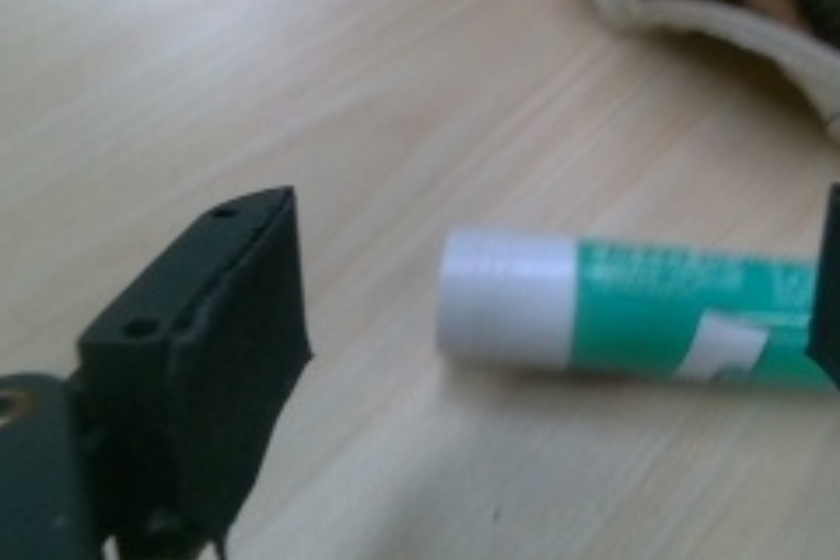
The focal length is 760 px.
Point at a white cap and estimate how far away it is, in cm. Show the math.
Location: (509, 274)
Edge pixels: (437, 291), (577, 305)
Span in the image = √((577 - 437)² + (305 - 291)²) = 141 px
True span ≈ 2.6 cm
Depth = focal length × true span / span in the image = 760 × 2.6 / 141 = 14.0 cm
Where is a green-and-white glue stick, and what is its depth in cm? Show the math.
Location: (554, 302)
Edge pixels: (630, 372), (641, 247)
Span in the image = √((641 - 630)² + (372 - 247)²) = 125 px
True span ≈ 2.4 cm
Depth = focal length × true span / span in the image = 760 × 2.4 / 125 = 14.6 cm
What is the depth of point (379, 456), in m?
0.15
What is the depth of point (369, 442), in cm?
15.1
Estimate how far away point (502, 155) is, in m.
0.19
